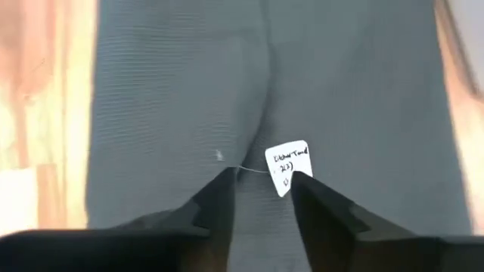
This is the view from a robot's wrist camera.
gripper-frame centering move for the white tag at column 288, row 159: right: 2.7cm, then down: 3.2cm
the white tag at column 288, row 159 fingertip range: 9.7cm
